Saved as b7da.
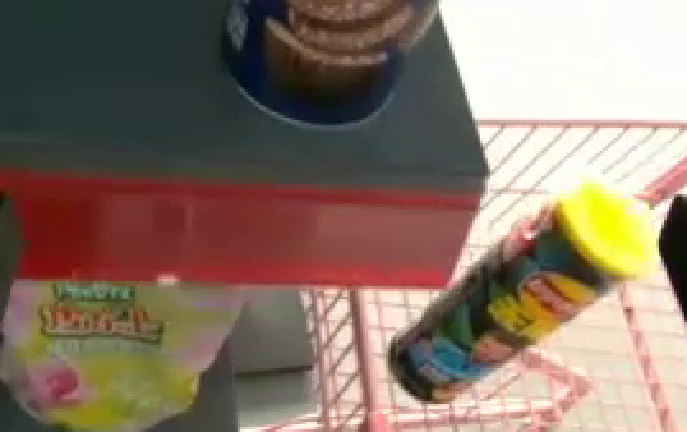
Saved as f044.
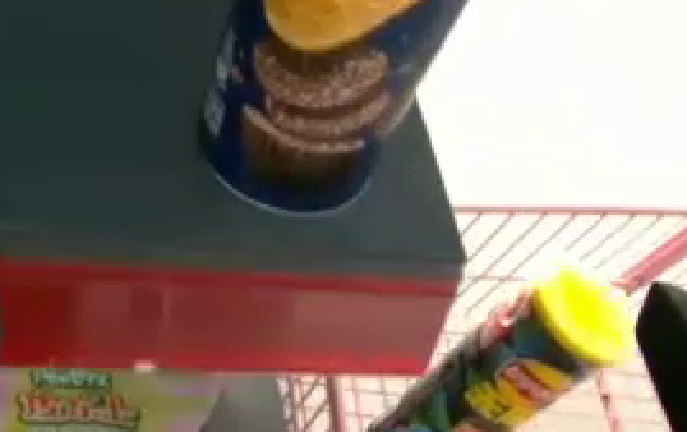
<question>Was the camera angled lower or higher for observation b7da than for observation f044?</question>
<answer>lower</answer>
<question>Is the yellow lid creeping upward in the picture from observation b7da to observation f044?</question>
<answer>no</answer>
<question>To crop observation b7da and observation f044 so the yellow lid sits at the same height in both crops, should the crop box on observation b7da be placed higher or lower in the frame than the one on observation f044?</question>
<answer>higher</answer>
